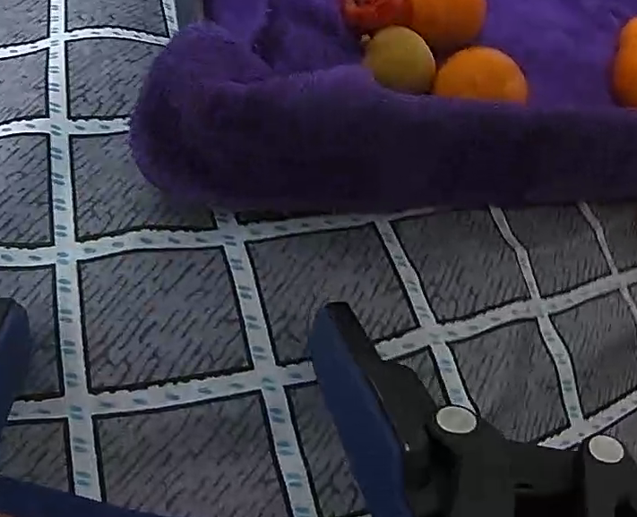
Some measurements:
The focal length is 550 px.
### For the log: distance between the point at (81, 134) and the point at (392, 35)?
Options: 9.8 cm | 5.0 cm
9.8 cm

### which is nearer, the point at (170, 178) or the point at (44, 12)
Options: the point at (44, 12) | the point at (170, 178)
the point at (170, 178)

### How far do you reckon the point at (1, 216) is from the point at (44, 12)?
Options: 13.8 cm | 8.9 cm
8.9 cm

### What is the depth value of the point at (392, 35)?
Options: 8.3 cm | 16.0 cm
16.0 cm

